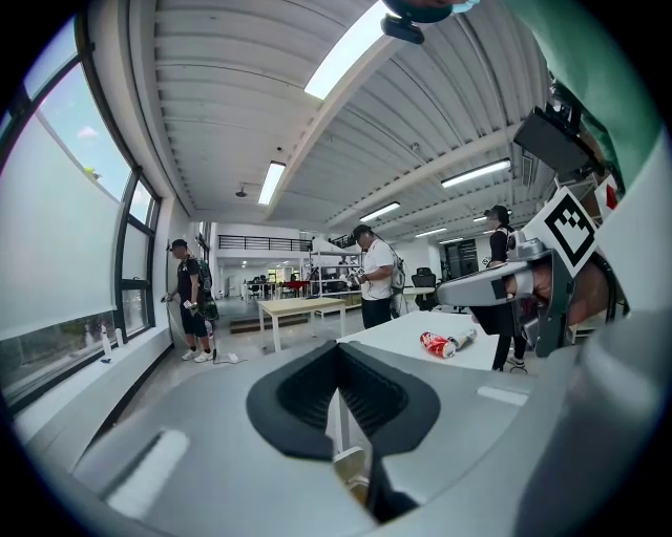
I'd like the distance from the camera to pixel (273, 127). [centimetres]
Roughly 147 centimetres

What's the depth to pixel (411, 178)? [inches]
Roughly 99 inches

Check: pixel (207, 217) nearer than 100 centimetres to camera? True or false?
False

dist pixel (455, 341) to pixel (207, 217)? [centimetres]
Roughly 459 centimetres

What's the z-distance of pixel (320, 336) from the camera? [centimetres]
Roughly 276 centimetres

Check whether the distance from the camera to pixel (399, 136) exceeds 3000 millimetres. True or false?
False

